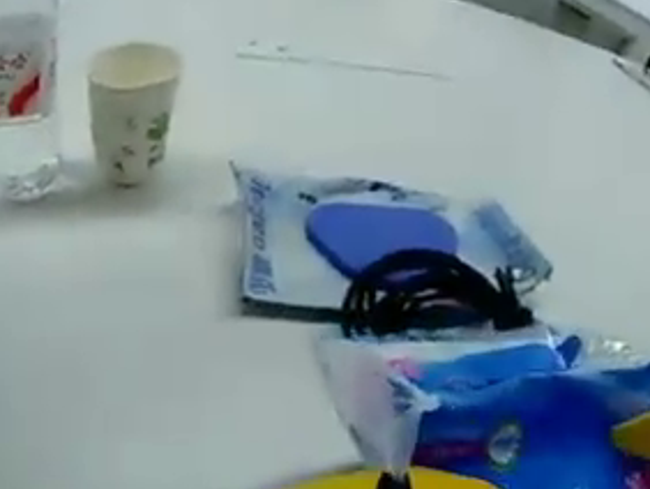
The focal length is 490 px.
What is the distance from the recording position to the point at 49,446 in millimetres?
187

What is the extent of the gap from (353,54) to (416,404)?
0.579 meters

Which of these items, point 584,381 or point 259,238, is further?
point 259,238

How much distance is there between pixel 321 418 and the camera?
0.234 m

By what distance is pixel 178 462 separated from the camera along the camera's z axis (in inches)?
7.89

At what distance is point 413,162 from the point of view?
438 millimetres

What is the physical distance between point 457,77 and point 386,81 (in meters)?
0.150

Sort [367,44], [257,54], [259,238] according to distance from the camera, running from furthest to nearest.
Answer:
[367,44], [257,54], [259,238]

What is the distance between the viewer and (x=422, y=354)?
0.156 m

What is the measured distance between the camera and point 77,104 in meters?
0.391

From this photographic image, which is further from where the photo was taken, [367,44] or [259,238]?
[367,44]

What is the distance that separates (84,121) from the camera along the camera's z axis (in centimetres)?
37.4

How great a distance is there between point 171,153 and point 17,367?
0.208m

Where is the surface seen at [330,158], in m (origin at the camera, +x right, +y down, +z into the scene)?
(0.004, -0.073, 0.412)

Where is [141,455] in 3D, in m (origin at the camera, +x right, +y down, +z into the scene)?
(-0.086, 0.094, 0.198)

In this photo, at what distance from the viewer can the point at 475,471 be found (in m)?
0.132

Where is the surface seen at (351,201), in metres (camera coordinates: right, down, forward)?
(0.019, -0.031, 0.359)

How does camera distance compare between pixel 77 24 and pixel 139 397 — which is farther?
pixel 77 24

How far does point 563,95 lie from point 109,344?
31.94 inches

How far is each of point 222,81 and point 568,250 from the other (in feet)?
1.217

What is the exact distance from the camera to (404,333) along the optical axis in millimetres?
273

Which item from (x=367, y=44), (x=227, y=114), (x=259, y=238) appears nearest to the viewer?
(x=259, y=238)

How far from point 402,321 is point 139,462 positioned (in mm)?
161
